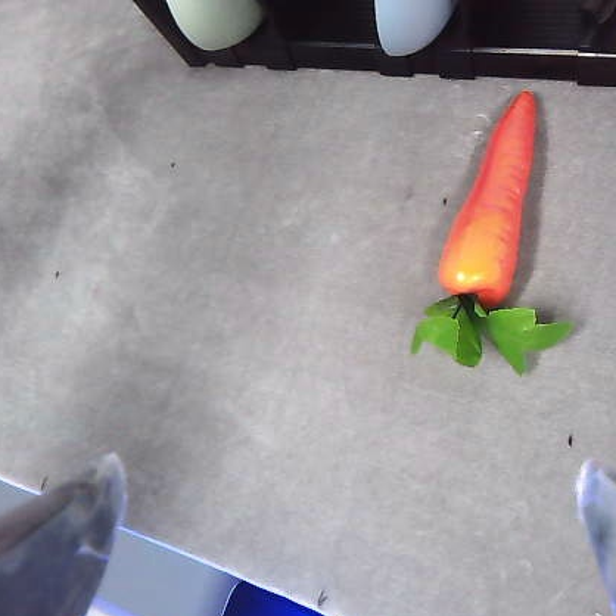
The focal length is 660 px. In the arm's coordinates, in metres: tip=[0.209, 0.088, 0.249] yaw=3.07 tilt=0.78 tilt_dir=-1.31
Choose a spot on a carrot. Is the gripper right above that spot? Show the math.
Carrot: pixel (481, 251)
Where the gripper would land: (493, 556)
Offset right in the image ≈ 0.008 m
Offset up in the image ≈ 0.156 m
Image right, in the arm's axes = (cos(yaw), sin(yaw)) = (cos(3.07), sin(3.07)) = (-0.997, 0.072)
Image up, in the arm's axes = (-sin(yaw), cos(yaw)) = (-0.072, -0.997)
Move = offset right * image right + offset up * image up = 0.008 * (-0.997, 0.072) + 0.156 * (-0.072, -0.997) = (-0.019, -0.155) m
Target = tip + move = (0.209, 0.088) + (-0.019, -0.155) = (0.190, -0.067) m
Length of the move = sqrt((-0.019)^2 + (-0.155)^2) = 0.156 m
Lined up (within 0.02 m)? 0.156 >= 0.02, so no
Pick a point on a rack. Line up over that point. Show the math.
Rack: pixel (494, 37)
Where the gripper would land: (493, 556)
Offset right in the image ≈ 0.023 m
Offset up in the image ≈ 0.308 m
Image right, in the arm's axes = (cos(yaw), sin(yaw)) = (cos(3.07), sin(3.07)) = (-0.997, 0.072)
Image up, in the arm's axes = (-sin(yaw), cos(yaw)) = (-0.072, -0.997)
Move = offset right * image right + offset up * image up = 0.023 * (-0.997, 0.072) + 0.308 * (-0.072, -0.997) = (-0.045, -0.305) m
Target = tip + move = (0.209, 0.088) + (-0.045, -0.305) = (0.164, -0.217) m
Length of the move = sqrt((-0.045)^2 + (-0.305)^2) = 0.308 m
Lined up to begin with (within 0.02 m)? 0.308 >= 0.02, so no
